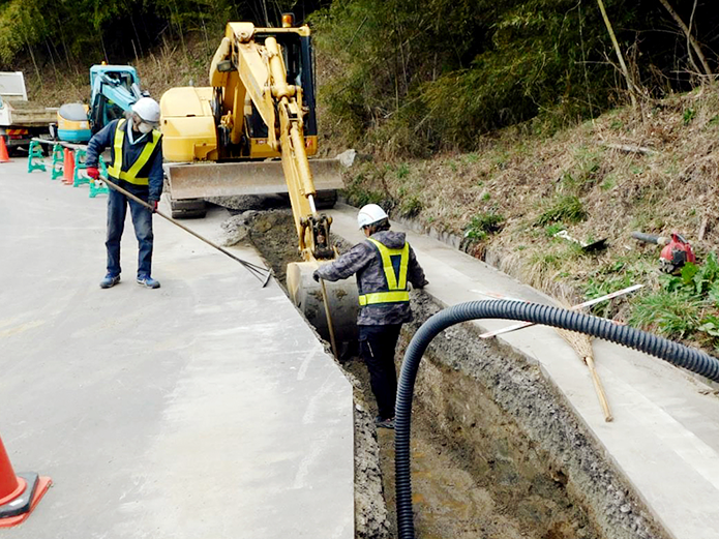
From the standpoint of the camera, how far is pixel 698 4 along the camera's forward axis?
30.5 feet

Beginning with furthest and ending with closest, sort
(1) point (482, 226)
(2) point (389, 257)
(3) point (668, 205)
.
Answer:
1. (1) point (482, 226)
2. (3) point (668, 205)
3. (2) point (389, 257)

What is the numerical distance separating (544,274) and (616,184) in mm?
1620

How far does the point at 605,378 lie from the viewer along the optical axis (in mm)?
4643

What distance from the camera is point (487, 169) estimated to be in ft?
33.7

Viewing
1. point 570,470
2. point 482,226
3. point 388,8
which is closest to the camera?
point 570,470

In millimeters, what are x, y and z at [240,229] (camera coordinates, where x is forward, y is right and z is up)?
(9771, -1606, 545)

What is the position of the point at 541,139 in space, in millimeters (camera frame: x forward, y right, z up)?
(10268, 2624, 1878)

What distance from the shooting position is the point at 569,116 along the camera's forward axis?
33.3 feet

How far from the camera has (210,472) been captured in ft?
11.8

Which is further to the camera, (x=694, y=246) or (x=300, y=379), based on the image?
(x=694, y=246)

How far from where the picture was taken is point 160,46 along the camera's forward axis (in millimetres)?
27774

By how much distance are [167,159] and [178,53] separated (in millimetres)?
16443

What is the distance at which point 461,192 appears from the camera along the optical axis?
986 centimetres

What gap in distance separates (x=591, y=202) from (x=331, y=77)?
34.4ft

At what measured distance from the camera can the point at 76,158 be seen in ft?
46.5

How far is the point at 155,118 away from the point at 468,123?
6.14 meters

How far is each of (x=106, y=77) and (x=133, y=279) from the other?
30.5 ft

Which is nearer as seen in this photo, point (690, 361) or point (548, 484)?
point (690, 361)

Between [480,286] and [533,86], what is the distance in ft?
15.5

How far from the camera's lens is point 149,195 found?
7097mm

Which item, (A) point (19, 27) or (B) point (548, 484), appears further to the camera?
(A) point (19, 27)

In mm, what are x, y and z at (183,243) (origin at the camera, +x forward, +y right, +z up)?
(9167, -2222, 327)
